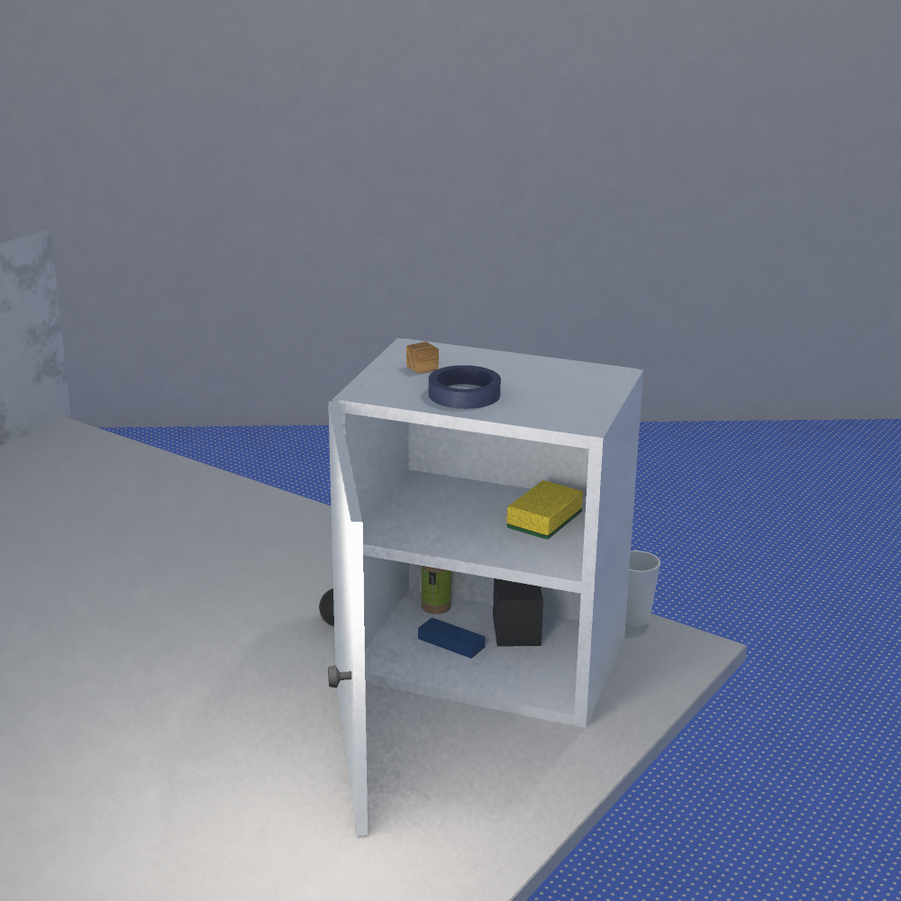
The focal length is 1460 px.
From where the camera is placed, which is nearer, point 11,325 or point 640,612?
point 640,612

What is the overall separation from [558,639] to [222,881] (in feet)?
2.265

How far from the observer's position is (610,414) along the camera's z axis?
1.957 meters

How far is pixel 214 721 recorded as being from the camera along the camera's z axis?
6.841ft

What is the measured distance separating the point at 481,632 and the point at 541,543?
10.07 inches

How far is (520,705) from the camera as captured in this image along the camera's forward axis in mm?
2101

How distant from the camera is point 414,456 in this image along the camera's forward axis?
228.6 centimetres

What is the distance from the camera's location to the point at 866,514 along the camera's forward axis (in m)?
4.184

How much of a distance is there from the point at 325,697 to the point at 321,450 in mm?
2436

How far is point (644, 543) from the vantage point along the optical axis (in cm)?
400.9

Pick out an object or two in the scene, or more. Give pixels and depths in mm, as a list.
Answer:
- cup [641,587]: 2289 mm

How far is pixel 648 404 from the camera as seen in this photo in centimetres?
473.8

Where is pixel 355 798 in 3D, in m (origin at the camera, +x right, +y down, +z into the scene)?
(-0.120, 0.439, 1.846)

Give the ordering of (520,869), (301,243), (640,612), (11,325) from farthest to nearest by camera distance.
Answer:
(301,243), (11,325), (640,612), (520,869)

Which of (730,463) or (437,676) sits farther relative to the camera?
(730,463)

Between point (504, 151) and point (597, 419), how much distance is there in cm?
256.8

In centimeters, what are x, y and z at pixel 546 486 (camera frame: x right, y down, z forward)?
(14.2, 5.3, 217.3)

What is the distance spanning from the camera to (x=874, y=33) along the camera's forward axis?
168.35 inches
